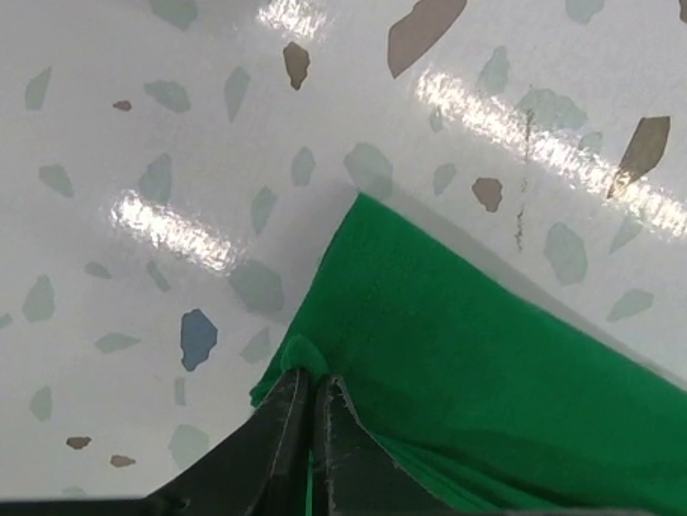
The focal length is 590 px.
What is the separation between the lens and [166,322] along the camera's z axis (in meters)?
0.192

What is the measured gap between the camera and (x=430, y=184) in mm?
178

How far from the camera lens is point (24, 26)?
169 millimetres

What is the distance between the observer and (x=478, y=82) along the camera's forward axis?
0.559 ft

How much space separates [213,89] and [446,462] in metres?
0.141

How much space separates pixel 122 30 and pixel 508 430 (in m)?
0.172

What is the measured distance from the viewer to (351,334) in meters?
0.189

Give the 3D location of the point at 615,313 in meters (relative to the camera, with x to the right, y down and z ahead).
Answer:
(0.087, 0.018, 0.187)

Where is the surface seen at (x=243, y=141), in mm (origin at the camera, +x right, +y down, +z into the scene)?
(-30, -34, 176)

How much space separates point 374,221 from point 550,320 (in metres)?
0.065

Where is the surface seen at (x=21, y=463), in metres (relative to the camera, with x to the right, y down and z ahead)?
(-0.116, 0.074, 0.207)

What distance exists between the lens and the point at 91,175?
0.591 ft

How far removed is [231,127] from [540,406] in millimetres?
133

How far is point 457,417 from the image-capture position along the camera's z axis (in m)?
0.194

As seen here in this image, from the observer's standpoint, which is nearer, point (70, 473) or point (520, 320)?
point (520, 320)

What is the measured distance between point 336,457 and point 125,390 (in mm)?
133

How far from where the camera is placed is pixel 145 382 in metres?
0.197

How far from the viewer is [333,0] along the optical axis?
0.545ft

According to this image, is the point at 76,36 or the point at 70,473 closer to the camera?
the point at 76,36

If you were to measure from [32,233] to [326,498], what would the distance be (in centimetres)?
15.2
